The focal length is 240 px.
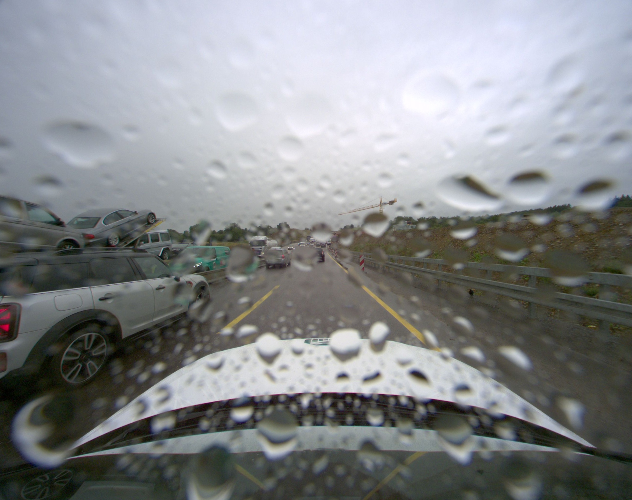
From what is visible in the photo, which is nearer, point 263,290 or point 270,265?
point 263,290

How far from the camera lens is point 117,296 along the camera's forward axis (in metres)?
3.22

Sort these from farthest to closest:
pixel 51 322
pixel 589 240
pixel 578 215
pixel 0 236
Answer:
pixel 578 215 > pixel 589 240 > pixel 0 236 > pixel 51 322

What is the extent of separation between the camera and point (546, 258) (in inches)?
421

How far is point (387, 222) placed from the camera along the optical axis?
14.7m

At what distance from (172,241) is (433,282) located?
15610mm

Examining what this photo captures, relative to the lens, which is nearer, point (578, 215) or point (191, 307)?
point (191, 307)

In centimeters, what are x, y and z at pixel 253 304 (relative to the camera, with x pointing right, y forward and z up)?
(-186, 658, -154)

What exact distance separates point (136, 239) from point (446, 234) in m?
26.2

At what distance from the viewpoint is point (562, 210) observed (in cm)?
1537

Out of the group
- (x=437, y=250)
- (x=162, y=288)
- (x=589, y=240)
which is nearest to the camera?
(x=162, y=288)

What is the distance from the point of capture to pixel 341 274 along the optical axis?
599 inches

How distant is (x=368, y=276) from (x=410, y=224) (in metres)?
46.3

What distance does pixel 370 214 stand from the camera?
14.9 m

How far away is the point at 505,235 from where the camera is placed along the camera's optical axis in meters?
16.4

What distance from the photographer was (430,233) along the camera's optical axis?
2899cm

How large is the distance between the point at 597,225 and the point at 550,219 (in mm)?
3270

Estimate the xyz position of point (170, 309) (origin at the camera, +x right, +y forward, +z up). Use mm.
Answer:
(-2783, 4377, -1109)

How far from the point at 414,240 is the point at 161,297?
101 ft

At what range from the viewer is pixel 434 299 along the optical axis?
713cm

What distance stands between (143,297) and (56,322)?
3.93 ft

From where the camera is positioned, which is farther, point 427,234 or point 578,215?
point 427,234

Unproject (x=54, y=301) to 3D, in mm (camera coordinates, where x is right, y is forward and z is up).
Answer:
(-2798, 2492, -551)
